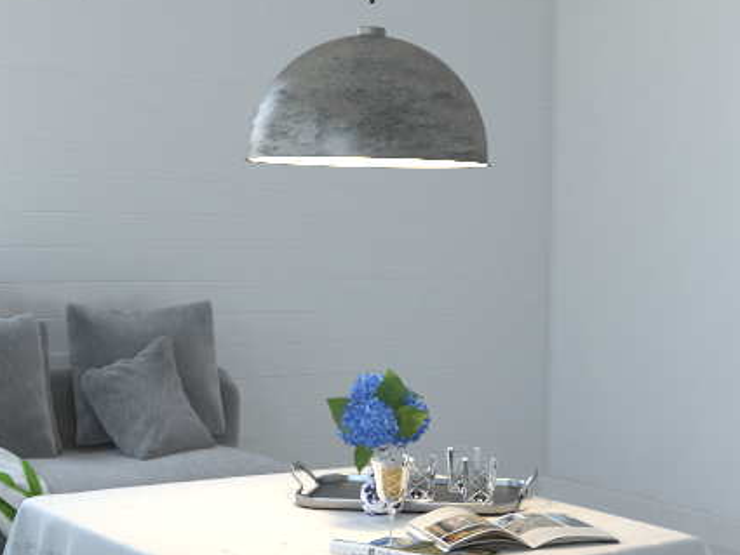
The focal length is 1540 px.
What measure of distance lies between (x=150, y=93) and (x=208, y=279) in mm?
862

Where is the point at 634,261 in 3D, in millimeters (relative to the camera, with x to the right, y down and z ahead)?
(1283, -76, 7412)

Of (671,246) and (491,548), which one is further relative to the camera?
(671,246)

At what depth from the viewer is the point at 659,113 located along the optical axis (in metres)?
7.25

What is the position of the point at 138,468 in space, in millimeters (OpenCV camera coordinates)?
(-837, 700, 5789)

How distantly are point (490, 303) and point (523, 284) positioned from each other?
23cm

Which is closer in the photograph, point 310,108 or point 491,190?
point 310,108

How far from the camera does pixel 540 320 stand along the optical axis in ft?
26.3

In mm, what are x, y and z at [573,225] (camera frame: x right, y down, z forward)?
(1039, -267, 7825)

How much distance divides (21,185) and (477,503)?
337 centimetres

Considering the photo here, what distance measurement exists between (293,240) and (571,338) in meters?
1.57

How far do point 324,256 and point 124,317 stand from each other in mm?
1229

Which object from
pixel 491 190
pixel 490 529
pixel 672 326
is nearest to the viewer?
pixel 490 529

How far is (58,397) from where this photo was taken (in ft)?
20.7

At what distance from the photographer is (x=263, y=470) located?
5881mm

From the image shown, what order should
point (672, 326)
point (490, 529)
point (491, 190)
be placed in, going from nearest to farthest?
1. point (490, 529)
2. point (672, 326)
3. point (491, 190)

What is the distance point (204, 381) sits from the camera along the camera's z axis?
6474mm

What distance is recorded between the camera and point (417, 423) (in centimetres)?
378

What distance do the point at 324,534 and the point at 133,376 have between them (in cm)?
268

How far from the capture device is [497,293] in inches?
310

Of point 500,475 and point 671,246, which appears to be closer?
point 671,246

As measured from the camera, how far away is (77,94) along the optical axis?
22.1 feet

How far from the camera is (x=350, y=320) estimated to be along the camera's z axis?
744 centimetres
